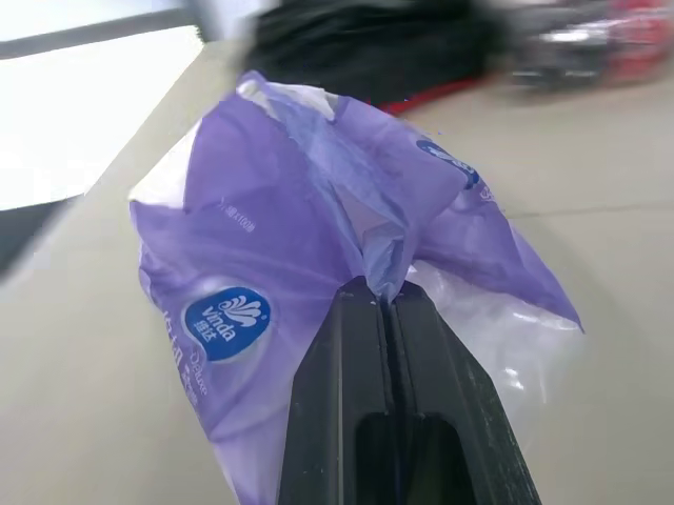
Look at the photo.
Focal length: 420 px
The camera depth at the purple tissue pack at pixel 305,263 is twelve centimetres.
Taking depth into account, pixel 419,305 and pixel 375,294 are one centimetre apart.
Seen from the camera, pixel 375,294 lies at a depth of eight centimetres.
Of pixel 419,305 and pixel 230,220, the more remote from the camera is pixel 230,220.
The purple tissue pack at pixel 305,263 and pixel 378,118 sit about six centimetres from each other.
Looking through the camera, pixel 385,370 is about six centimetres away.
